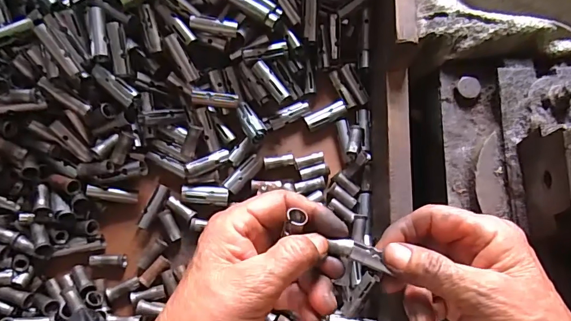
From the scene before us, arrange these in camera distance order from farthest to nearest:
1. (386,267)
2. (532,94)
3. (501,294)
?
(532,94), (386,267), (501,294)

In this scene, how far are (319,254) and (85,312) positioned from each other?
0.143 meters

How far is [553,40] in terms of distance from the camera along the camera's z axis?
32.6 centimetres

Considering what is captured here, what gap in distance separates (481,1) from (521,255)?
234mm

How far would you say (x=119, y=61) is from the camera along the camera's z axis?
1.024ft

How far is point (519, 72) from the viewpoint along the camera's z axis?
0.320 meters

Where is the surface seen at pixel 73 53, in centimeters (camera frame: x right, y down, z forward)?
(-14.6, -7.3, 29.9)

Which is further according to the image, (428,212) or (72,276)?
(72,276)

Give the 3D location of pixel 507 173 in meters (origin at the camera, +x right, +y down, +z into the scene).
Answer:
(0.167, 0.010, 0.301)

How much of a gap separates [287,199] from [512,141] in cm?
18.4

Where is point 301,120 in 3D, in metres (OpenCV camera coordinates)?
(0.015, -0.034, 0.356)

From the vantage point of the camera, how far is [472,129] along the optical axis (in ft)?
1.081

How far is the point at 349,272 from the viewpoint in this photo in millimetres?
315

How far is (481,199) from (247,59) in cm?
21.3

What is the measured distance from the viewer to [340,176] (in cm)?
34.1

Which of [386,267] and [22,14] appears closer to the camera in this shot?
[386,267]

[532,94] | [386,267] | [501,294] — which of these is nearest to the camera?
[501,294]

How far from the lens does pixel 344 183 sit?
1.118 feet

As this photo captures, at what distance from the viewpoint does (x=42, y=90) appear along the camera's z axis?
11.98 inches

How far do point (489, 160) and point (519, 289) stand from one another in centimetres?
12.9

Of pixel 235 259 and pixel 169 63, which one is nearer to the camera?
pixel 235 259

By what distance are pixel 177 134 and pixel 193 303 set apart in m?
0.169

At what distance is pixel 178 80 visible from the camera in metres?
0.340
